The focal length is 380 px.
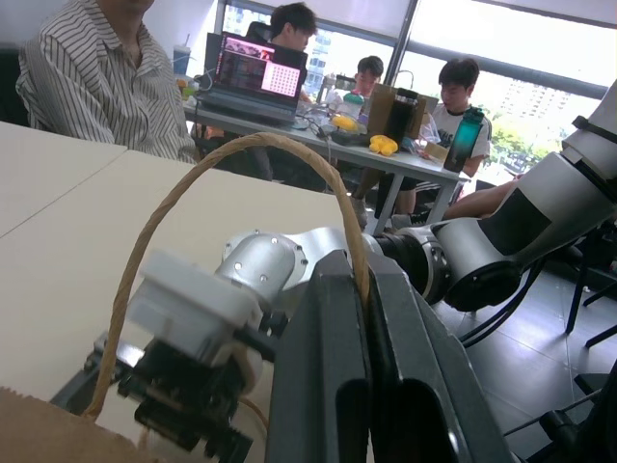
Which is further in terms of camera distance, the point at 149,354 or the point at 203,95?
the point at 203,95

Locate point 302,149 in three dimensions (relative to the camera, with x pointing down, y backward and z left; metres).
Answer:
(-0.020, -0.094, 0.002)

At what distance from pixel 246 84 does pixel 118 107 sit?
0.404 m

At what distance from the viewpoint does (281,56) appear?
1.118 meters

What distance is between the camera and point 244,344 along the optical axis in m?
0.184

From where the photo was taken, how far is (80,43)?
815mm

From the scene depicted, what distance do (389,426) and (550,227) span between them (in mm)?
281

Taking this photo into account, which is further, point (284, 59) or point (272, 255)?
point (284, 59)

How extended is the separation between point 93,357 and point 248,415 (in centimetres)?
11.6

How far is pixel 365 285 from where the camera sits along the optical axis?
0.246 feet

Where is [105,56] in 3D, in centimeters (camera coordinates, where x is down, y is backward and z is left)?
(-39.9, -85.0, 46.1)

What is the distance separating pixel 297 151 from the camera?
0.095 meters

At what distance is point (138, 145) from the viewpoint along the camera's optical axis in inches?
36.10

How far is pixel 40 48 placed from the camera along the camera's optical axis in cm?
77.6

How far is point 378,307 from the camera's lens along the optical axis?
2.75 inches

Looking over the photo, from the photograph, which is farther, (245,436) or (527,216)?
(527,216)

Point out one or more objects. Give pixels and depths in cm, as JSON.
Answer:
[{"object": "tan loop handle", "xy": [176, 194], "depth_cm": 12.7}]

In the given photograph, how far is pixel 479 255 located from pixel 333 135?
2.844 feet
